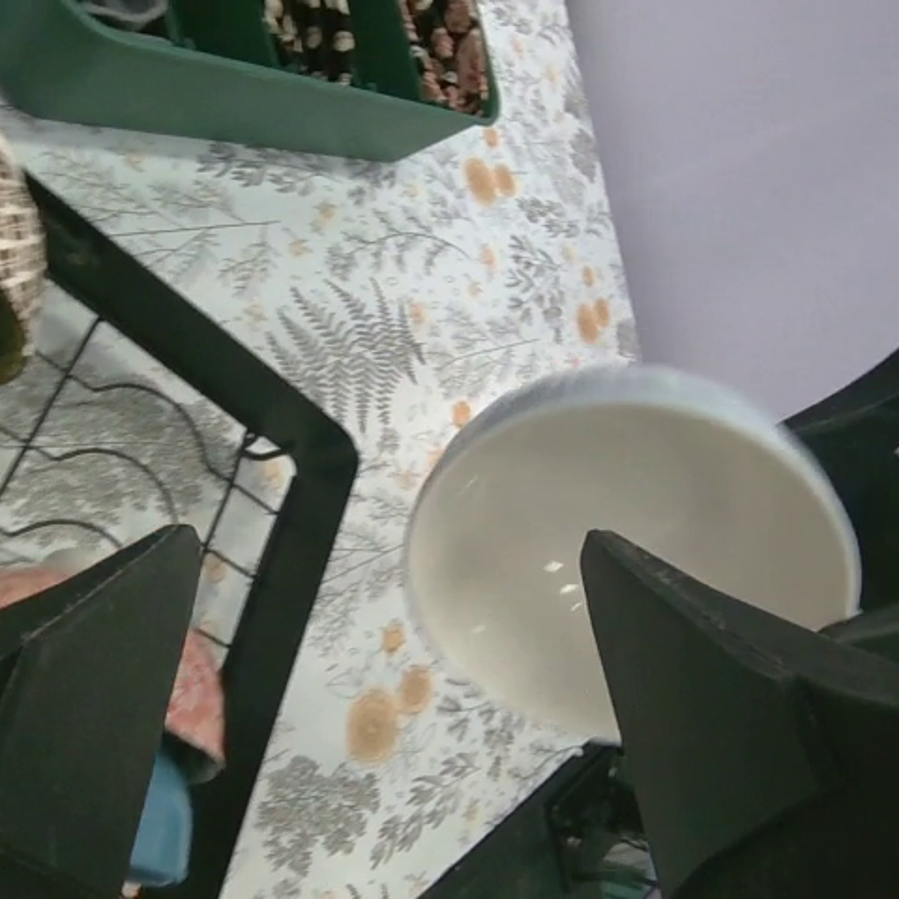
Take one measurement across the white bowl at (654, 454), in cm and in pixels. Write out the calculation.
True size ≈ 11.2 cm
Opposite edges: (429, 639), (795, 442)
Apparent size = √((795 - 429)² + (639 - 442)²) = 416 px
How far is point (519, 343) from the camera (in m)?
0.612
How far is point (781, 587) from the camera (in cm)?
18.7
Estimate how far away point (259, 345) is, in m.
0.413
